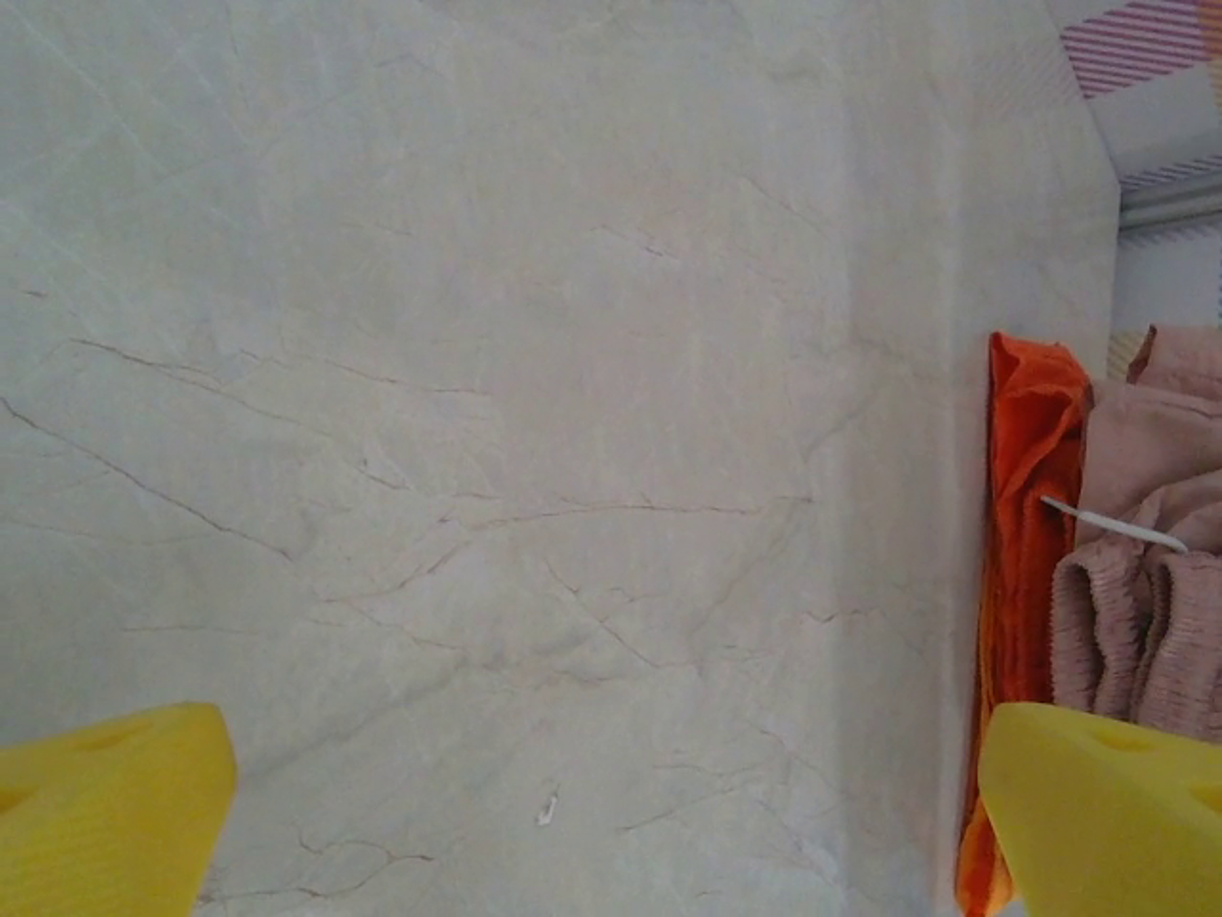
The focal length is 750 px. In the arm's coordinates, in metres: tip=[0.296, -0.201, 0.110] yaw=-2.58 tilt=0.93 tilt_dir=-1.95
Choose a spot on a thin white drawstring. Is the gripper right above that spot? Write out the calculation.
Thin white drawstring: pixel (1117, 526)
Where the gripper would land: (281, 644)
Gap right in the image ≈ 0.404 m
Gap up in the image ≈ 0.011 m
Image right, in the arm's axes = (cos(yaw), sin(yaw)) = (cos(-2.58), sin(-2.58)) = (-0.846, -0.533)
Image up, in the arm's axes = (-sin(yaw), cos(yaw)) = (0.533, -0.846)
Move = gap right × image right + gap up × image up = 0.404 × (-0.846, -0.533) + 0.011 × (0.533, -0.846) = (-0.336, -0.225) m
Goal = tip + move = (0.296, -0.201) + (-0.336, -0.225) = (-0.040, -0.426) m
Distance to move = √((-0.336)² + (-0.225)²) = 0.404 m
Lined up (within 0.02 m)? 0.404 ≥ 0.02, so no
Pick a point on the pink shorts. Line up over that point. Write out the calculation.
Pink shorts: pixel (1146, 575)
Where the gripper would land: (281, 644)
Gap right in the image ≈ 0.400 m
Gap up in the image ≈ -0.014 m (measured in the arm's xy plane; from this camera angle, the point appears above the landing spot)
Image right, in the arm's axes = (cos(yaw), sin(yaw)) = (cos(-2.58), sin(-2.58)) = (-0.846, -0.533)
Image up, in the arm's axes = (-sin(yaw), cos(yaw)) = (0.533, -0.846)
Move = gap right × image right + gap up × image up = 0.400 × (-0.846, -0.533) + (-0.014) × (0.533, -0.846) = (-0.346, -0.201) m
Goal = tip + move = (0.296, -0.201) + (-0.346, -0.201) = (-0.050, -0.402) m
Distance to move = √((-0.346)² + (-0.201)²) = 0.400 m
Lined up already (within 0.02 m)? 0.400 ≥ 0.02, so no
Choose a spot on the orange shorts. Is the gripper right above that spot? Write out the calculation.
Orange shorts: pixel (1032, 497)
Where the gripper would land: (281, 644)
Gap right in the image ≈ 0.413 m
Gap up in the image ≈ 0.025 m
Image right, in the arm's axes = (cos(yaw), sin(yaw)) = (cos(-2.58), sin(-2.58)) = (-0.846, -0.533)
Image up, in the arm's axes = (-sin(yaw), cos(yaw)) = (0.533, -0.846)
Move = gap right × image right + gap up × image up = 0.413 × (-0.846, -0.533) + 0.025 × (0.533, -0.846) = (-0.336, -0.241) m
Goal = tip + move = (0.296, -0.201) + (-0.336, -0.241) = (-0.040, -0.442) m
Distance to move = √((-0.336)² + (-0.241)²) = 0.413 m
Lined up (within 0.02 m)? 0.413 ≥ 0.02, so no
